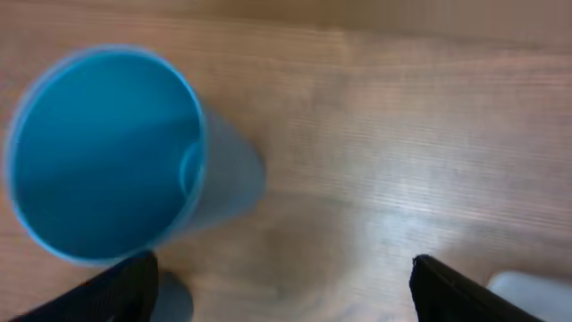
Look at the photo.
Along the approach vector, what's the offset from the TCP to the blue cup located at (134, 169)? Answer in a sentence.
The forward distance from the fingertips along the tool axis to the blue cup located at (134, 169) is 10.9 cm.

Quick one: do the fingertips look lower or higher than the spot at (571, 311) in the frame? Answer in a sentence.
In the frame, the fingertips appear higher than the spot at (571, 311).

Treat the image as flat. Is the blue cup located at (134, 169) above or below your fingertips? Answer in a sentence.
The blue cup located at (134, 169) appears above the fingertips in the image.

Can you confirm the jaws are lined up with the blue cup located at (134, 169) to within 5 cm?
No.

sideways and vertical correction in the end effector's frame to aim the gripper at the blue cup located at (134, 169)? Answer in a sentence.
The alignment correction needed for the blue cup located at (134, 169) in gripper coordinates is 10.7 cm left and 2.2 cm down.

